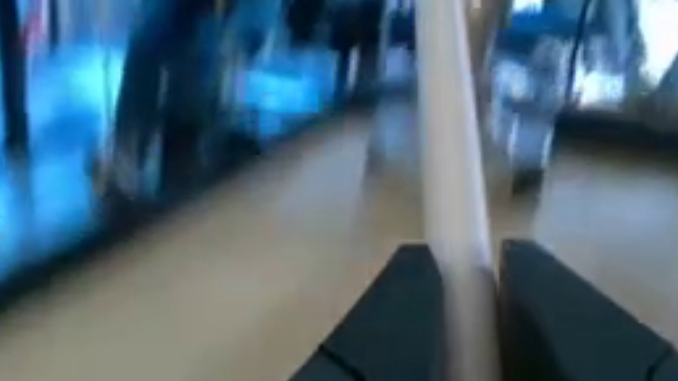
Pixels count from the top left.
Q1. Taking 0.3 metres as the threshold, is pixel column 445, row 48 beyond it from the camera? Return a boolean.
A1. False

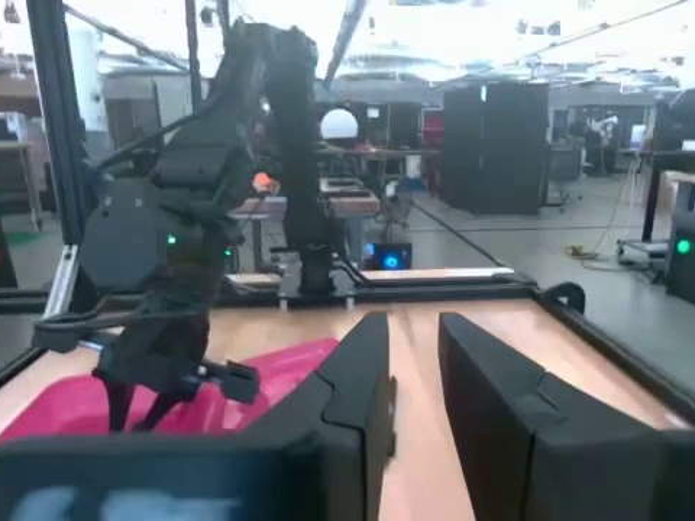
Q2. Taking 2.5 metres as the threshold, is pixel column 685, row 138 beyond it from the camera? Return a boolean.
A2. True

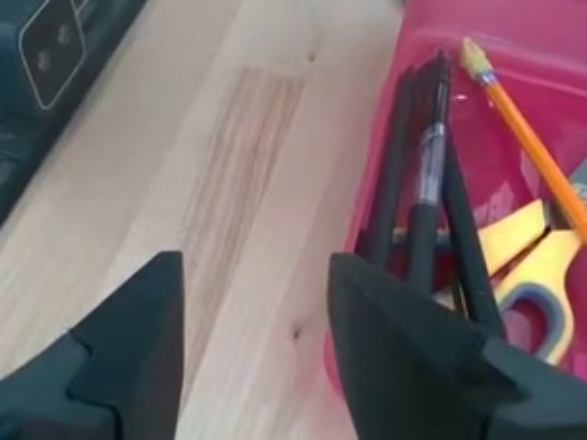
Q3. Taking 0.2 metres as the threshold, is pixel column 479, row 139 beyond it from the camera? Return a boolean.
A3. True

